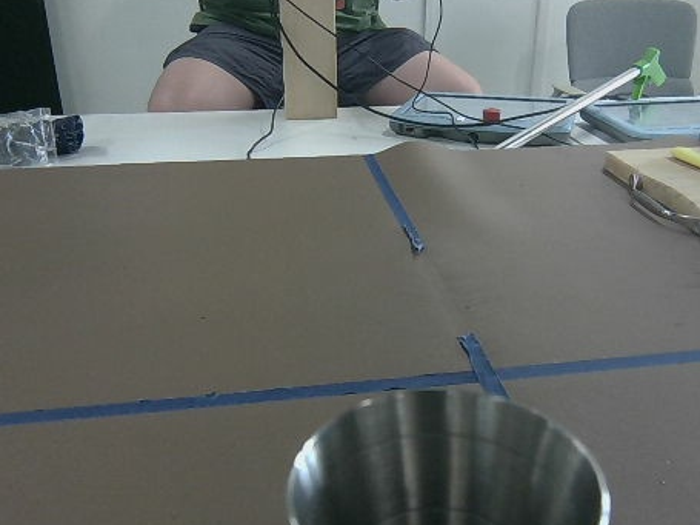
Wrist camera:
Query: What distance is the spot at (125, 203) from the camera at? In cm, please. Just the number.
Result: 59.2
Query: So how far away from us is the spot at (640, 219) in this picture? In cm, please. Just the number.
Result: 54.5
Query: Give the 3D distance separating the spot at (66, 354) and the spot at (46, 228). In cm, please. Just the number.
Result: 19.7
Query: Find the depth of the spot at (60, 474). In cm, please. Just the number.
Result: 29.4
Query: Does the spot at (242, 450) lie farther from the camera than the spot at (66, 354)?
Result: nope
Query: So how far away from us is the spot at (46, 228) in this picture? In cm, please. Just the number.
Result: 54.4
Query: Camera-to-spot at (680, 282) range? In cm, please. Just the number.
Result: 44.4
